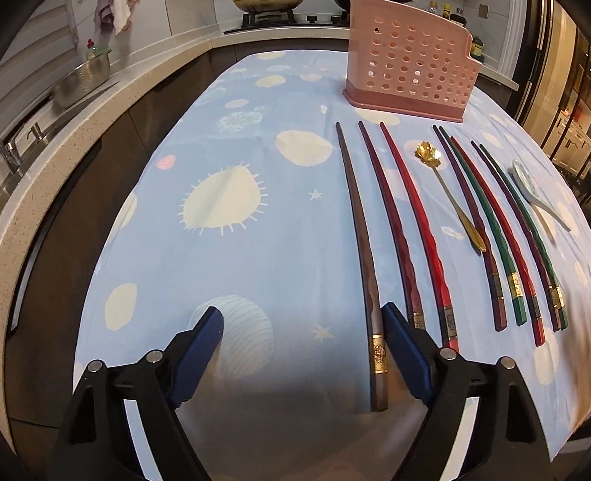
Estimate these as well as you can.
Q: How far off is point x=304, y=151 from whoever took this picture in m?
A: 0.191
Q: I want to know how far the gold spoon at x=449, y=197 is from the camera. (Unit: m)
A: 0.162
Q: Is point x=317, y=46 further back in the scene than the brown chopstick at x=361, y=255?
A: yes
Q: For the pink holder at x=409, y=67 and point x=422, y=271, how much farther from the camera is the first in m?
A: 0.067
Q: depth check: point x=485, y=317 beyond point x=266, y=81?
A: no
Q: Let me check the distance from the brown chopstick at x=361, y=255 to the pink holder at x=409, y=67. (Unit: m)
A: 0.239
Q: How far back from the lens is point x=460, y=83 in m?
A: 0.202
